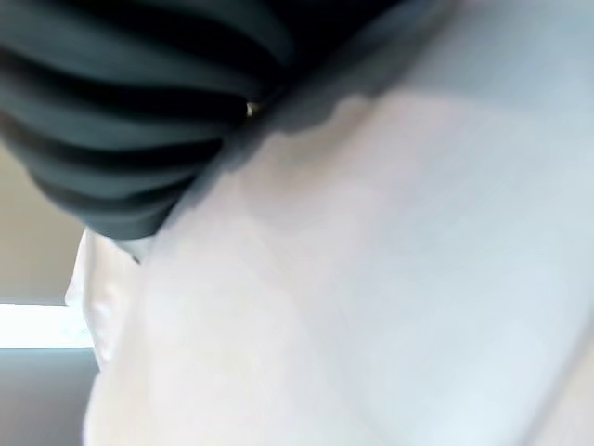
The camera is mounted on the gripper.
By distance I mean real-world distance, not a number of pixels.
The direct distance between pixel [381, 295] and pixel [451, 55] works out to 2.9 in.
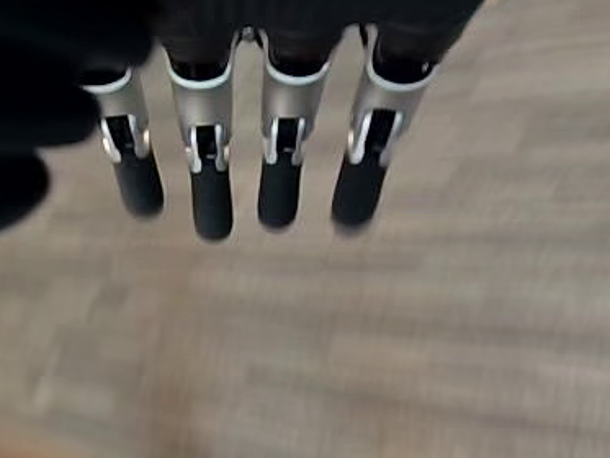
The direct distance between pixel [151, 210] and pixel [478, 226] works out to 22.7 in.
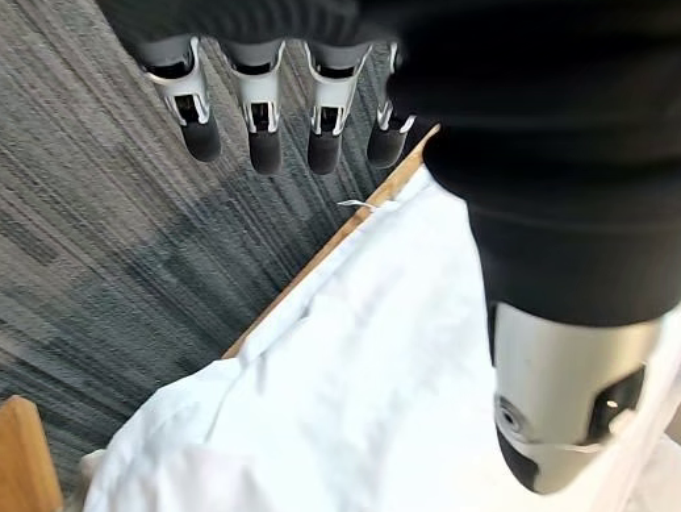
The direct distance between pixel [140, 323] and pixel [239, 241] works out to 8.4 in.
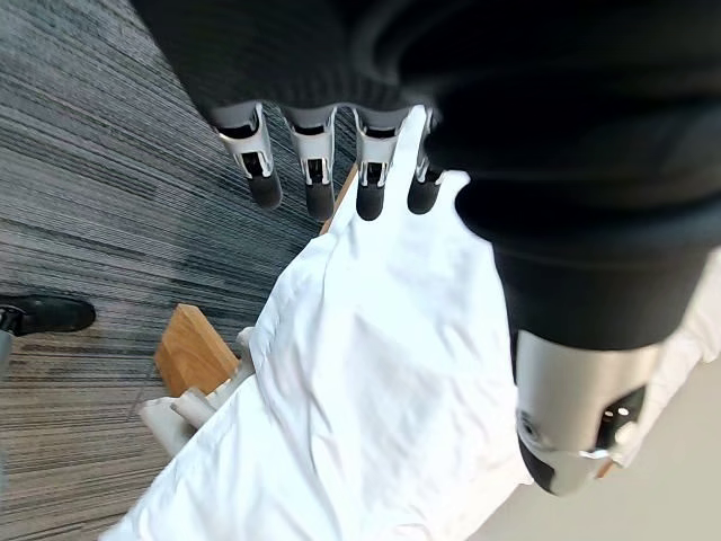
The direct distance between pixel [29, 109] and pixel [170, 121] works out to 6.4 in.
